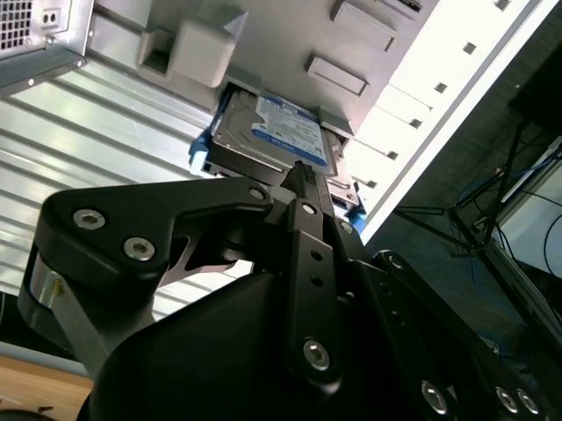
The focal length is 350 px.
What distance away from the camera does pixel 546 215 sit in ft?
4.041

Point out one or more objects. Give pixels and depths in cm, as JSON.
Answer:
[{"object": "disk", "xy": [282, 132], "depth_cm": 25.6}]

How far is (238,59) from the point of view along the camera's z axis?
0.313 meters

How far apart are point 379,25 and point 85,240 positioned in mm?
295

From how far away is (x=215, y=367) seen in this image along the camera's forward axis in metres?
0.063

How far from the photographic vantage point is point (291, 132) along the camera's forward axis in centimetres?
26.5

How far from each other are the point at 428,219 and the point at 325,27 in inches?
46.83

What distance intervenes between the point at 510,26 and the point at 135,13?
0.330 metres

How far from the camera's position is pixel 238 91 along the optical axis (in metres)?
0.288

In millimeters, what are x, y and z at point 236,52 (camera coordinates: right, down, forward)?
(-39, -139, 310)

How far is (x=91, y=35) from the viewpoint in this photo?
30.8cm

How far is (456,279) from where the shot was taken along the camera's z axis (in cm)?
154.5

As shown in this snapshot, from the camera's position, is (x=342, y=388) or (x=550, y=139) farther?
(x=550, y=139)

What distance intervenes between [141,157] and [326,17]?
0.232 m

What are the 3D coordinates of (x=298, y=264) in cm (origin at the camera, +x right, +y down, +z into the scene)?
(0.5, 1.5, 9.0)

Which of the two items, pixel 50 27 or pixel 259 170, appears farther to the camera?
pixel 50 27

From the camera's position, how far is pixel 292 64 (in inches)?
12.40
